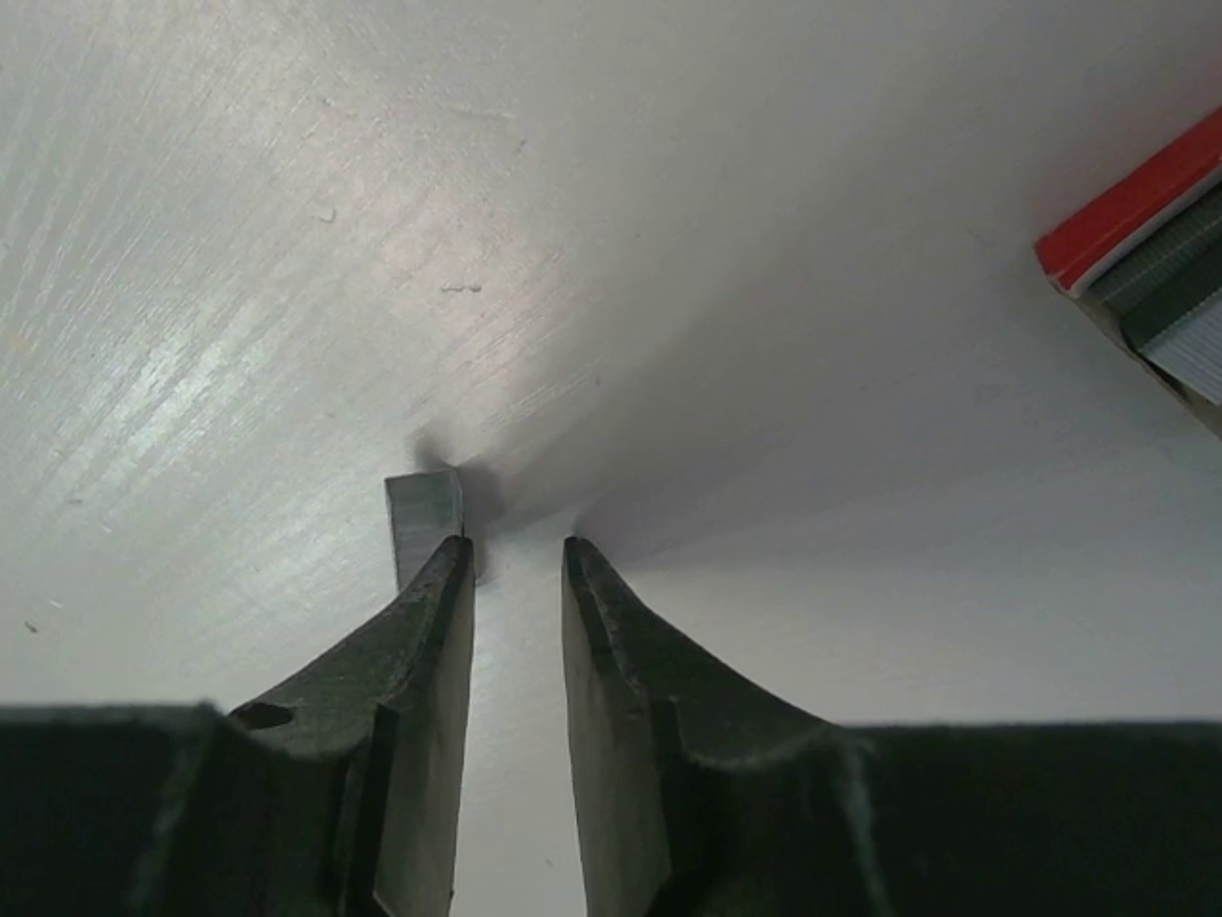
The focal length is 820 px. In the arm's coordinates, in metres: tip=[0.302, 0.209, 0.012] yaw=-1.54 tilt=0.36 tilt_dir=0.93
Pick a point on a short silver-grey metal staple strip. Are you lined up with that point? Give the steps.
Short silver-grey metal staple strip: at (424, 512)
Spot straight below the gripper: (522, 537)
Error right in the image ≈ -0.018 m
Error up in the image ≈ 0.006 m
Image right, in the arm's axes = (cos(yaw), sin(yaw)) = (cos(-1.54), sin(-1.54)) = (0.031, -1.000)
Image up, in the arm's axes = (-sin(yaw), cos(yaw)) = (1.000, 0.031)
Move = error right × image right + error up × image up = -0.018 × (0.031, -1.000) + 0.006 × (1.000, 0.031) = (0.005, 0.018) m
New position = tip + move = (0.302, 0.209) + (0.005, 0.018) = (0.307, 0.227) m
Length of the move = √(0.005² + 0.018²) = 0.019 m
Lined up (within 0.02 m)? 0.019 < 0.02, so yes
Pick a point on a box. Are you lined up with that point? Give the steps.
Box: at (1180, 163)
Spot straight below the gripper: (522, 537)
Error right in the image ≈ 0.073 m
Error up in the image ≈ 0.078 m
Image right, in the arm's axes = (cos(yaw), sin(yaw)) = (cos(-1.54), sin(-1.54)) = (0.031, -1.000)
Image up, in the arm's axes = (-sin(yaw), cos(yaw)) = (1.000, 0.031)
Move = error right × image right + error up × image up = 0.073 × (0.031, -1.000) + 0.078 × (1.000, 0.031) = (0.080, -0.071) m
New position = tip + move = (0.302, 0.209) + (0.080, -0.071) = (0.382, 0.138) m
Length of the move = √(0.080² + (-0.071)²) = 0.107 m
Lined up (within 0.02 m)? 0.107 ≥ 0.02, so no
